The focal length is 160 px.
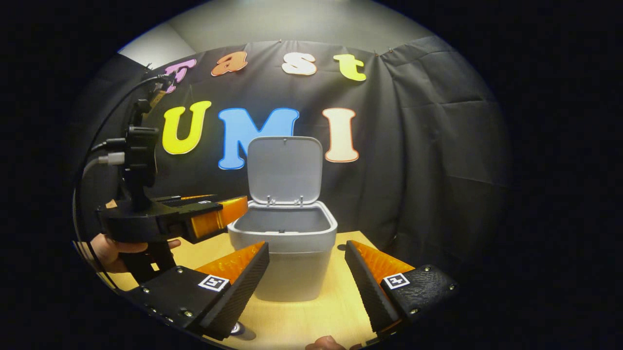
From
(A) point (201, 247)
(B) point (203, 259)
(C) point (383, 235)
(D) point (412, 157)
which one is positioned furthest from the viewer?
(C) point (383, 235)

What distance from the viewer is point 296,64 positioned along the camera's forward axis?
1.955ft

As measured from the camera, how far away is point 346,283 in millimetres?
378

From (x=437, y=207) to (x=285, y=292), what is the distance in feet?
2.469

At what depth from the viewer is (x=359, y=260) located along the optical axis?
0.103 metres

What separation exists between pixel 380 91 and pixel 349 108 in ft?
0.884

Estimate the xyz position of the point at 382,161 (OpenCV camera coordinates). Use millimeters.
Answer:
(373, -104, 714)

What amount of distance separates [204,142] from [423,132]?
106.0 centimetres

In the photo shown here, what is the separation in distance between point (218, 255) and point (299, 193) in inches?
17.06

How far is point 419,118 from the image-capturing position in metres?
0.592

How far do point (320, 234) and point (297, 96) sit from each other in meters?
0.658

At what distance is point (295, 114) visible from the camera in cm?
62.6

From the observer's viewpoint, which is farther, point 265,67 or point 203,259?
point 265,67

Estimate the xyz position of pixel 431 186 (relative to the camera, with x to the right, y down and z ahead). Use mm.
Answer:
(605, 40, 579)

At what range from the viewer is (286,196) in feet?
1.407

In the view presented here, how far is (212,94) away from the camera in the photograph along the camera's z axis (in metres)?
0.543

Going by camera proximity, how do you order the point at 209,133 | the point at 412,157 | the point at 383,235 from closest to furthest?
the point at 209,133, the point at 412,157, the point at 383,235

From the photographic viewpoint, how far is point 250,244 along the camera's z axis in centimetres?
22.6

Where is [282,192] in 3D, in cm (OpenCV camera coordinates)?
(-7.3, 4.2, 42.3)

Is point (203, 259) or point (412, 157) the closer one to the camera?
point (203, 259)

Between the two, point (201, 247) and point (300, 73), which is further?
point (300, 73)

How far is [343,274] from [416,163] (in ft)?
2.204

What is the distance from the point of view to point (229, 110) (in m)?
0.574
